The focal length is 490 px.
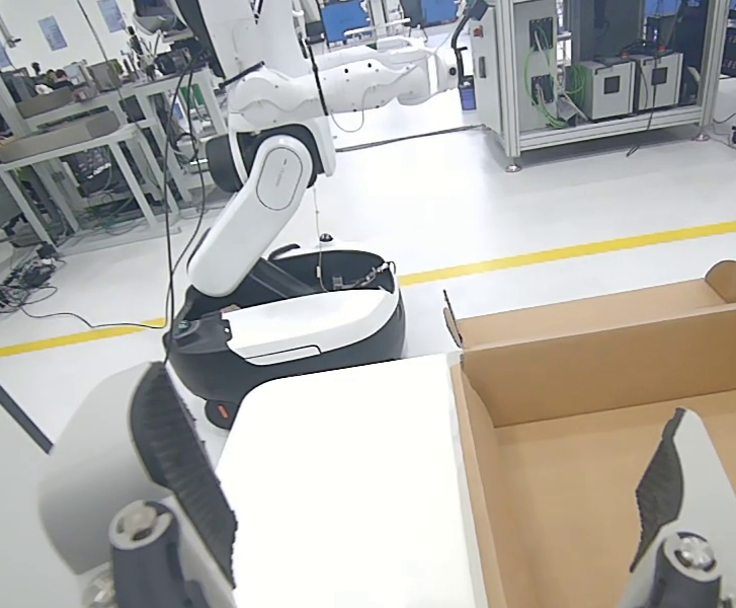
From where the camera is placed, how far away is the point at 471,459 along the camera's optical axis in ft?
0.834

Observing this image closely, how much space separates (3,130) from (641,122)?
4.263 metres

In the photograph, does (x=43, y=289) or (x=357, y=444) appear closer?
(x=357, y=444)

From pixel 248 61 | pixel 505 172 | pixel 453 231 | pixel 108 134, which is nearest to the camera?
pixel 248 61

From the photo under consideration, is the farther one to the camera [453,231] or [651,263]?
[453,231]

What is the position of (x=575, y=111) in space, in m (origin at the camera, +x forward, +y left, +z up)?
(2.945, -1.226, 1.133)

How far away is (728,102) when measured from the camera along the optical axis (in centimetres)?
297.5

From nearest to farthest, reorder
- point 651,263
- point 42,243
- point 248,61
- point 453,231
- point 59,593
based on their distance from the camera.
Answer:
1. point 59,593
2. point 248,61
3. point 651,263
4. point 453,231
5. point 42,243

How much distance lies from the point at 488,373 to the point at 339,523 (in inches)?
6.06

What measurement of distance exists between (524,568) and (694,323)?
8.69 inches

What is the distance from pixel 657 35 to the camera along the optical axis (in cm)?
325.2

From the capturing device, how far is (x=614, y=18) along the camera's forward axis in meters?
3.016

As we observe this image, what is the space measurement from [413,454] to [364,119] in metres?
4.549

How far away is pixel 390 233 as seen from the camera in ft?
8.530

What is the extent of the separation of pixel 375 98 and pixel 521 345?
33.37 inches

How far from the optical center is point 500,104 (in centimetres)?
294.8

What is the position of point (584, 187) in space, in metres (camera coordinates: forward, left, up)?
(2.561, -1.135, 0.611)

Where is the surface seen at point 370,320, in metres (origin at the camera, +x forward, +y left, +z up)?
(1.388, -0.007, -0.048)

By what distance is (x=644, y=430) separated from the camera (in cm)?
32.4

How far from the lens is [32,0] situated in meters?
4.533

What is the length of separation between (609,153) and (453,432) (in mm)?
3001

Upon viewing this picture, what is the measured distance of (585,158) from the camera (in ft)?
9.431
